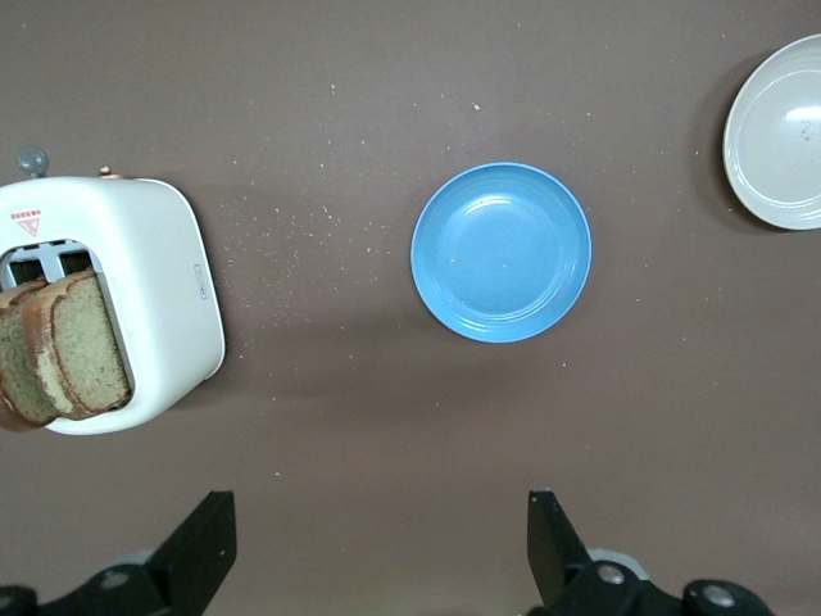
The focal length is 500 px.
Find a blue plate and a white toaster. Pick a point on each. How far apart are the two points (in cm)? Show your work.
Blue plate: at (500, 249), depth ~ 56.1 cm
White toaster: at (132, 230), depth ~ 42.0 cm
Offset across the image ~ 33.7 cm
Depth offset = 56.1 - 42.0 = 14.1 cm
Total distance = sqrt(offset across the image**2 + depth offset**2) = sqrt(33.7**2 + 14.1**2) = 36.5 cm
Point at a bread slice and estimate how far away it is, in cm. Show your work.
Position in the image: (67, 326)
Opposite edges: (53, 283), (93, 415)
Span in the image = sqrt((93 - 53)**2 + (415 - 283)**2) = 138 px
Actual span ~ 10.3 cm
Distance from the camera = focal length * actual span / span in the image = 500 * 10.3 / 138 = 37.3 cm
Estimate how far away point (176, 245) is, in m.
0.49
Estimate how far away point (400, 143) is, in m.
0.54
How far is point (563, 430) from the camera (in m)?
0.62
